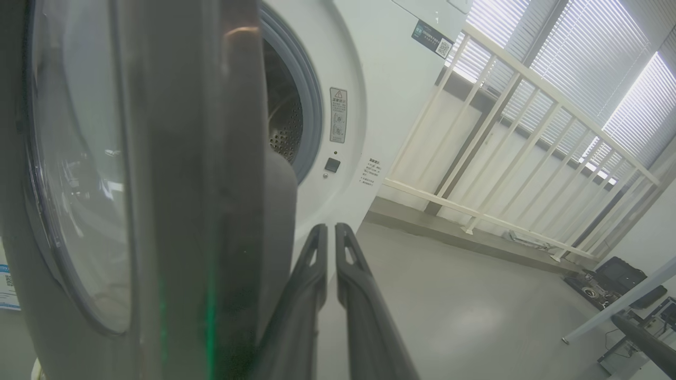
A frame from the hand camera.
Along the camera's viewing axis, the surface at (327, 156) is 0.43 metres out.
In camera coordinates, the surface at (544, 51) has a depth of 1.43 metres.
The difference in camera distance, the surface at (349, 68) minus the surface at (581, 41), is -1.05 metres.
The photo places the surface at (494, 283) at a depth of 1.44 metres.
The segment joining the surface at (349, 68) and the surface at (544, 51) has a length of 1.70 metres.
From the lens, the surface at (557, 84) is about 1.52 metres away.
